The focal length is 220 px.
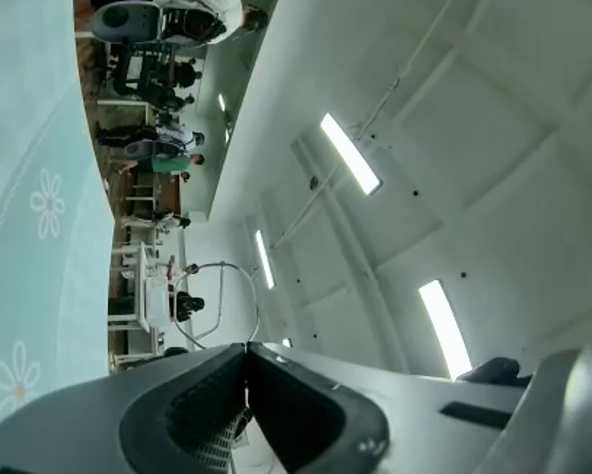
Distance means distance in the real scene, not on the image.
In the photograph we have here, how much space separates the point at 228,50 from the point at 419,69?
4910 mm

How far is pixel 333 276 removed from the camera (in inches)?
149.41

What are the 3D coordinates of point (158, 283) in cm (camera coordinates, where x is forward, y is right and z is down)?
(180.9, -130.7, 46.3)

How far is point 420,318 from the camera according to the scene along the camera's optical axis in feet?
8.55

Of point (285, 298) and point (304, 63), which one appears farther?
point (285, 298)

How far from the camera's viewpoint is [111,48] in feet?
5.11

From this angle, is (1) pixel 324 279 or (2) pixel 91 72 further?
(1) pixel 324 279

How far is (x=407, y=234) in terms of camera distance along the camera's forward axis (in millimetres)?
2819

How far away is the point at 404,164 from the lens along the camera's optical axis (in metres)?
2.83

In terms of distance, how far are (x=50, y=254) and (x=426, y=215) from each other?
316.5 centimetres

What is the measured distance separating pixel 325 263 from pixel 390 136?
2.26 m

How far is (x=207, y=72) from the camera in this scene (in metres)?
4.83

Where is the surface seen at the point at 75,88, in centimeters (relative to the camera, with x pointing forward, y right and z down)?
(31.6, -54.0, -40.0)

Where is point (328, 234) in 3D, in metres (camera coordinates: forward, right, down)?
(3.784, 0.557, -0.050)

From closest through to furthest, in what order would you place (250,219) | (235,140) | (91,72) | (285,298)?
(91,72)
(235,140)
(285,298)
(250,219)

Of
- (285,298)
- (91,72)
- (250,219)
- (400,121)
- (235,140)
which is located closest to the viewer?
(91,72)

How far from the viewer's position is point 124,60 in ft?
5.09

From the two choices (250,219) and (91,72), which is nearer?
(91,72)

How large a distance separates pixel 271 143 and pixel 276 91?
3.512ft

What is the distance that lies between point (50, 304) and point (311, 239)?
408.8cm

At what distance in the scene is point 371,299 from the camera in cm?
314.9

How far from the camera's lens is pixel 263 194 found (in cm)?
537.0

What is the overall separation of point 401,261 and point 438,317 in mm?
1317
